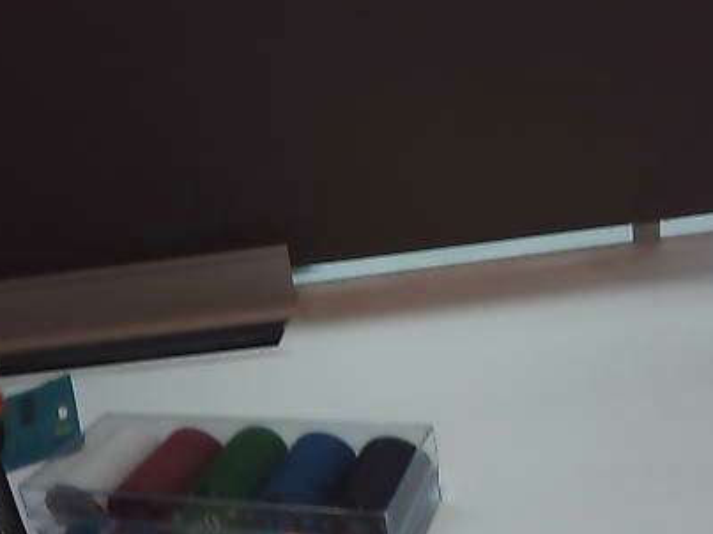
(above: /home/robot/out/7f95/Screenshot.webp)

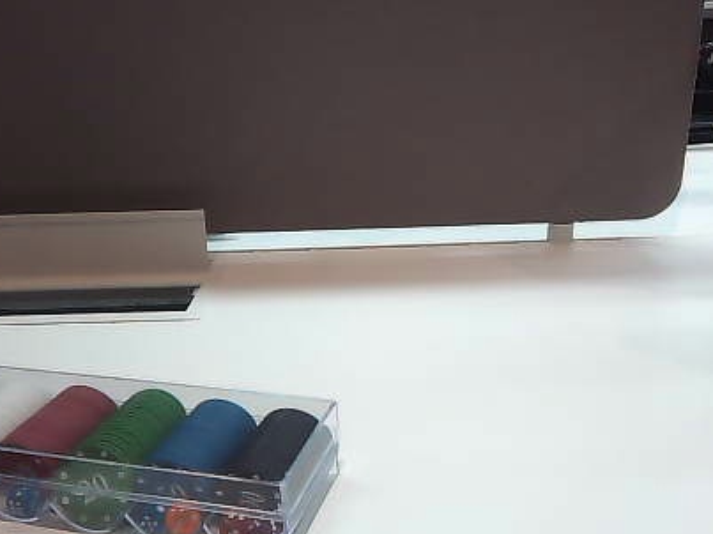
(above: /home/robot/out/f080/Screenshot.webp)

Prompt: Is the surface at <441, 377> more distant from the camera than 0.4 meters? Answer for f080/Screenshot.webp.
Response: yes

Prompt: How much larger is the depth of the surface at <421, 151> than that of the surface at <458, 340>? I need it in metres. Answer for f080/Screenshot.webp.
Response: approx. 0.146 meters

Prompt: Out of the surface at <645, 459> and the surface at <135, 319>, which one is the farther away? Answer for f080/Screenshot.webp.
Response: the surface at <135, 319>

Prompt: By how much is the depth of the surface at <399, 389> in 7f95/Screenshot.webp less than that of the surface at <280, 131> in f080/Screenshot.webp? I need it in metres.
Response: 0.165 meters

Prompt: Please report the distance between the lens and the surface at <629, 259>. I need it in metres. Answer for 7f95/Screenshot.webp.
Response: approx. 0.692 meters

